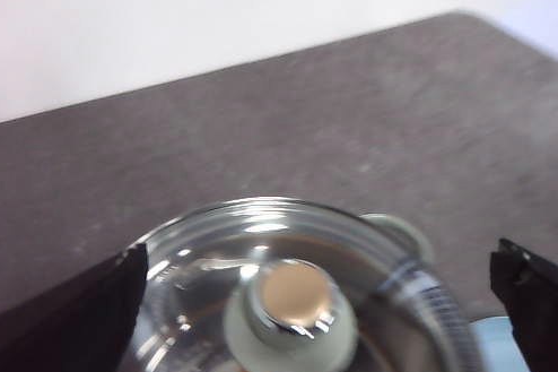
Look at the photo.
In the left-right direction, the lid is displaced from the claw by 0.6 inches left.
